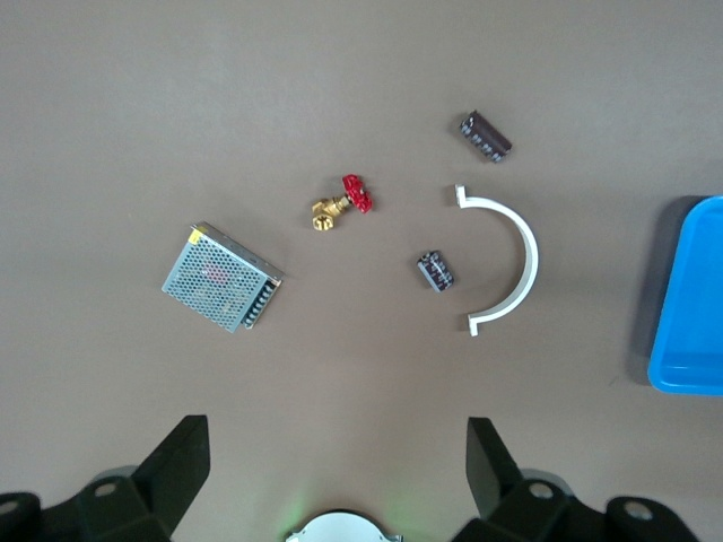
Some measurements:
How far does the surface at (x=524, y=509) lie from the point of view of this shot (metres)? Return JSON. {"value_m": 0.098}
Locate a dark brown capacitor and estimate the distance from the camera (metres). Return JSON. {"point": [485, 136], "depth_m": 0.507}
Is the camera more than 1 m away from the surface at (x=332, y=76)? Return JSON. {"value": false}
